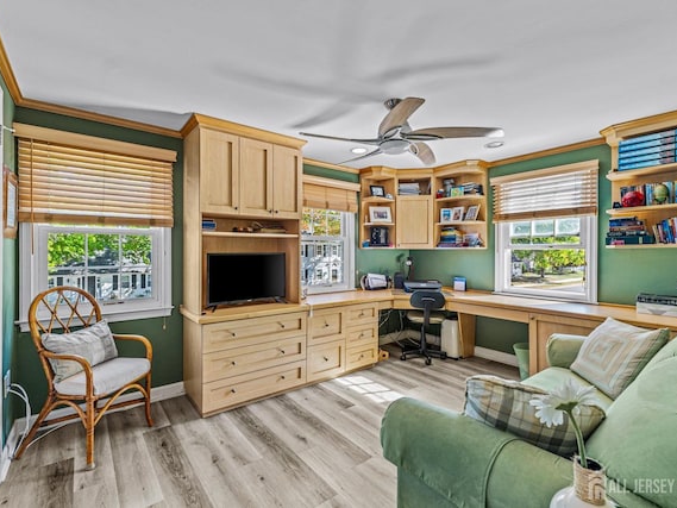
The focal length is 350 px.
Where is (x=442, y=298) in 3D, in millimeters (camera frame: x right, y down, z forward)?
(1119, 477, 3809)

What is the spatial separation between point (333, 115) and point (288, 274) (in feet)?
5.13

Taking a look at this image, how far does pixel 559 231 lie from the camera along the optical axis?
374 cm

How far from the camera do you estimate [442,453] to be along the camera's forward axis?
1192 millimetres

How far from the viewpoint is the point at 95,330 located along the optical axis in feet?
8.39

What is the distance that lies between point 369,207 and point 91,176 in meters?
2.97

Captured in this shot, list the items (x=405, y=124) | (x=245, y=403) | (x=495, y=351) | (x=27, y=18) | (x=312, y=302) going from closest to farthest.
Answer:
(x=27, y=18) < (x=405, y=124) < (x=245, y=403) < (x=312, y=302) < (x=495, y=351)

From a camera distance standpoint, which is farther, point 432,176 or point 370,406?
point 432,176

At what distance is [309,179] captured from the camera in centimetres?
397

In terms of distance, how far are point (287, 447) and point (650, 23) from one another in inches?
120

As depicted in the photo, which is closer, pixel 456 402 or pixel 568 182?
pixel 456 402

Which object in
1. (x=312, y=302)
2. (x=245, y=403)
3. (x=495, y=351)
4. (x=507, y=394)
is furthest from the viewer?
(x=495, y=351)

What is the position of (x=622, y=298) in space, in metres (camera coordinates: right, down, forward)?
(2.65, 0.41, 3.30)

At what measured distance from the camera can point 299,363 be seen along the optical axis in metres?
3.26

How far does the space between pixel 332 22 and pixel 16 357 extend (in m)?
3.02

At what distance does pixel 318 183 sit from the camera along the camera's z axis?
4.07 metres

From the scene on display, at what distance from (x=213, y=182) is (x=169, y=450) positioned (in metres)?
1.96

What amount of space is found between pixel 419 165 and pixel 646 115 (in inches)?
83.7

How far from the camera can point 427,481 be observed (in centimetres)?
123

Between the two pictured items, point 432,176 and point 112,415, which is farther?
point 432,176

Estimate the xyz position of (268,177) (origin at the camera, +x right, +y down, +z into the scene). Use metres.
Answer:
(-0.64, -0.69, 3.15)

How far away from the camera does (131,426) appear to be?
258 centimetres

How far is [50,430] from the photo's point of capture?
2.48 meters
